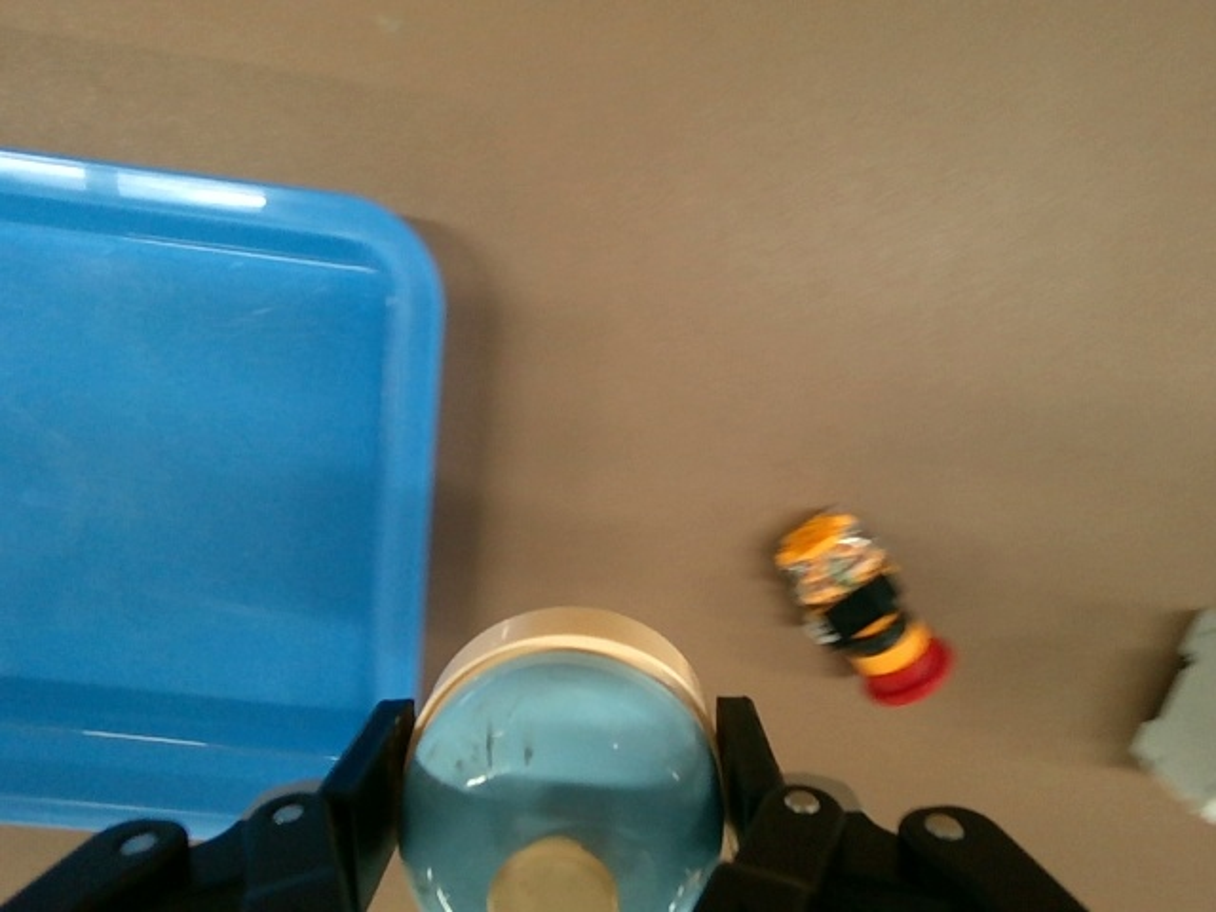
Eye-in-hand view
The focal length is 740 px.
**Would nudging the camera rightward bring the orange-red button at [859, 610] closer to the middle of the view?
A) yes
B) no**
A

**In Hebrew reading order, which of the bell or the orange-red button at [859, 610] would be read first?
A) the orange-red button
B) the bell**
A

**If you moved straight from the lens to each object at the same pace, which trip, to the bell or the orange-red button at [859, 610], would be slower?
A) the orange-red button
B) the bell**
A

